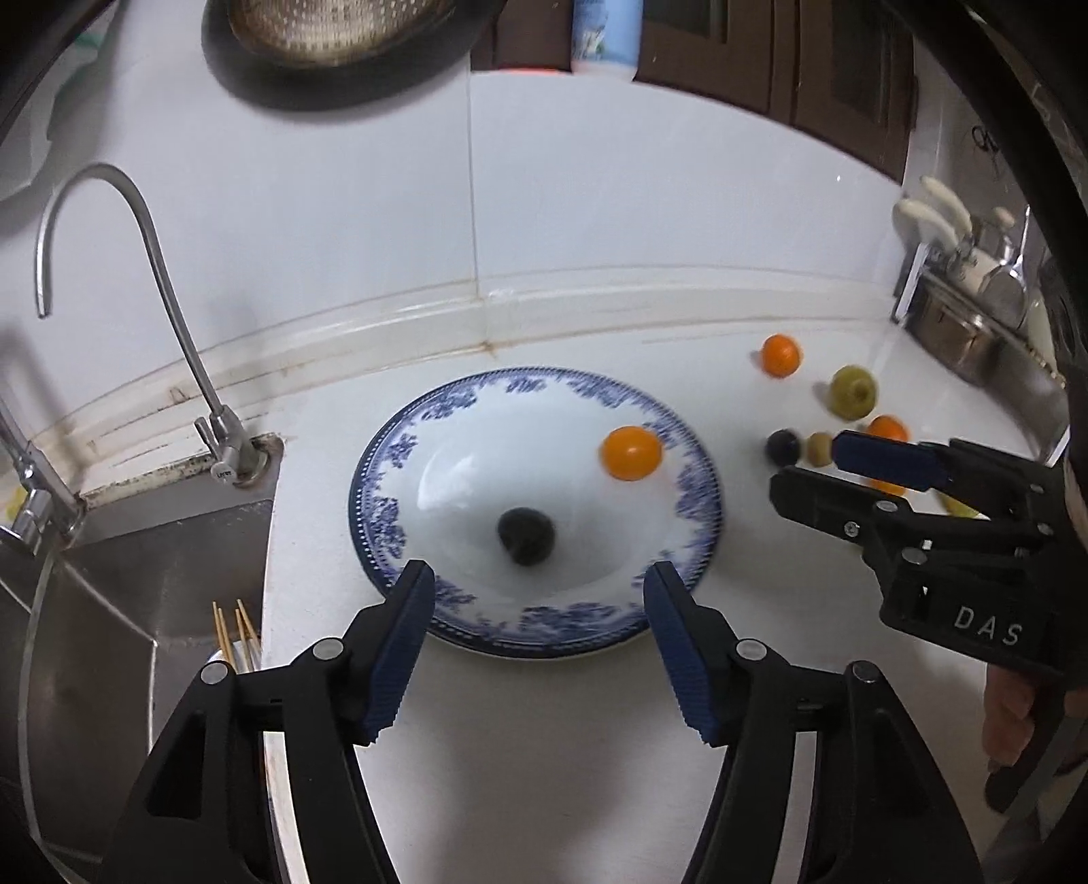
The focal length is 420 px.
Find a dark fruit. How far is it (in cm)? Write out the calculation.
Position in the image: (527, 532)
Edges: (514, 508), (541, 561)
Size in the image = √((541 − 514)² + (561 − 508)²) = 59 px
Actual size ≈ 2.9 cm
Depth = focal length × actual size / size in the image = 420 × 2.9 / 59 = 20.6 cm
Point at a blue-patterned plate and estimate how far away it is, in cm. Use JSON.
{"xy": [493, 443], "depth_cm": 27.2}
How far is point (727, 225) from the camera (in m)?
0.356
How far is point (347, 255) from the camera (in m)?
0.281
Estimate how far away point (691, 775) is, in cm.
13.4
